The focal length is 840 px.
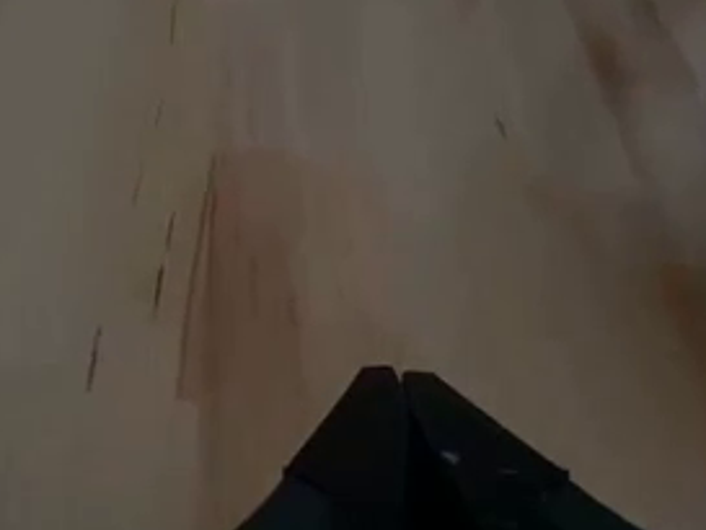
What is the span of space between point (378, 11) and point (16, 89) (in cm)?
13.0

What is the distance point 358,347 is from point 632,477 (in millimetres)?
67

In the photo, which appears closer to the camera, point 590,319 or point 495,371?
point 495,371

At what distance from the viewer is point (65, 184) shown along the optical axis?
0.611ft

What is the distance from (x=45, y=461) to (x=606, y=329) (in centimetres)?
14.0

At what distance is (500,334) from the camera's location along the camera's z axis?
201mm

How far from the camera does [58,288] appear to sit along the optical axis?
0.168 meters

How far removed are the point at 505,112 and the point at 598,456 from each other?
12.2cm

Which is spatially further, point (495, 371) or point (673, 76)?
point (673, 76)

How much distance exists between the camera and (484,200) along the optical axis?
234 millimetres

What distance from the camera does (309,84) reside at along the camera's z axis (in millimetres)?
243

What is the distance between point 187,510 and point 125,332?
3.9 centimetres

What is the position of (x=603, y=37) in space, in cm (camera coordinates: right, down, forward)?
(9.8, -8.9, 33.0)

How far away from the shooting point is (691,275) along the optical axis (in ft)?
0.801

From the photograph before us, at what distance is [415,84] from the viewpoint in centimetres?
26.2

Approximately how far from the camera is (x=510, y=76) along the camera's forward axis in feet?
0.932

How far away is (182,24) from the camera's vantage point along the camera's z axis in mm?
241

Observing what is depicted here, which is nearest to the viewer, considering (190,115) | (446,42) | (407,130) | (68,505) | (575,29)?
(68,505)

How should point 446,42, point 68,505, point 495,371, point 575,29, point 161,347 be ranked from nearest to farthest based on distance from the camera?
point 68,505 < point 161,347 < point 495,371 < point 446,42 < point 575,29

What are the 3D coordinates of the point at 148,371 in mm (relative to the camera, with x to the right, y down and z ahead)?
(-40, 21, 162)

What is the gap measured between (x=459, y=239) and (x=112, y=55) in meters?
0.104

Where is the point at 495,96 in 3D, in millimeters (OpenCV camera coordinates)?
(46, -55, 273)

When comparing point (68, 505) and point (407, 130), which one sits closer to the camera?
point (68, 505)
